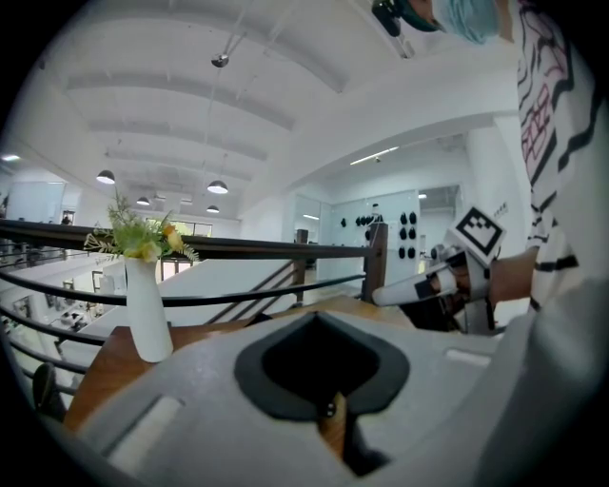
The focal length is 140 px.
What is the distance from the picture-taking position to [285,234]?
11.676 feet

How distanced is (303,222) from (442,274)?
13.838 ft

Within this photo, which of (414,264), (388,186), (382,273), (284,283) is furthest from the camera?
(388,186)

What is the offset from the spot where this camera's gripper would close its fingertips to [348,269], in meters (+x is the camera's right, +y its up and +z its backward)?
(0.992, -0.714, -3.697)

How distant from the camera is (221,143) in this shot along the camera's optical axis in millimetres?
3034

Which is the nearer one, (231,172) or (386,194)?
(386,194)

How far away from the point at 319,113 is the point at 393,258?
3.536 m

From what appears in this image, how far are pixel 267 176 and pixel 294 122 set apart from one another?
1.581 m

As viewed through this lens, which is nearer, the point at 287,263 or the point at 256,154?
the point at 287,263

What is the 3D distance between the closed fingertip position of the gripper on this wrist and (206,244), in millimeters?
513

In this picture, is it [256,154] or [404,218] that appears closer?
[404,218]

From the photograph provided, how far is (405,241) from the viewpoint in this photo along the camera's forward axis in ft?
9.789

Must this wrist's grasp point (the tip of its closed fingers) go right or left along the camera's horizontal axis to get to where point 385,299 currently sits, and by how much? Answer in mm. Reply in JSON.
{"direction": "right", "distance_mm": 85}

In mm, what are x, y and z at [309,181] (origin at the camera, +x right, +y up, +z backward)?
(-45, 1178, -2668)

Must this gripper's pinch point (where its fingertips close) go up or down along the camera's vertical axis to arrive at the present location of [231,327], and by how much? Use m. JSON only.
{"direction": "down", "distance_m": 0.233}

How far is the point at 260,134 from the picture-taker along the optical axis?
2.984 m

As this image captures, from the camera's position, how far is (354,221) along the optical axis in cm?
410.1

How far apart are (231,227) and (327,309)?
5.941 meters

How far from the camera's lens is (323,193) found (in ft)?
14.793

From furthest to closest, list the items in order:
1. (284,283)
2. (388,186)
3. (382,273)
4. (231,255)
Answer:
(388,186), (284,283), (382,273), (231,255)

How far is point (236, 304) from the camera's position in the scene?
5.589 feet

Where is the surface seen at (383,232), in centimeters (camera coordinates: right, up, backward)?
(75.7, 9.7, -144.3)

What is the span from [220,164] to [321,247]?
4.903 m

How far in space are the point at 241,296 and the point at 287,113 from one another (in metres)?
3.592

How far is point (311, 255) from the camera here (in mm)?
784

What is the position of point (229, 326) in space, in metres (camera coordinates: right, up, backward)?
(-0.277, -0.288, -0.404)

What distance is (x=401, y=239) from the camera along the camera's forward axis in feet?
10.075
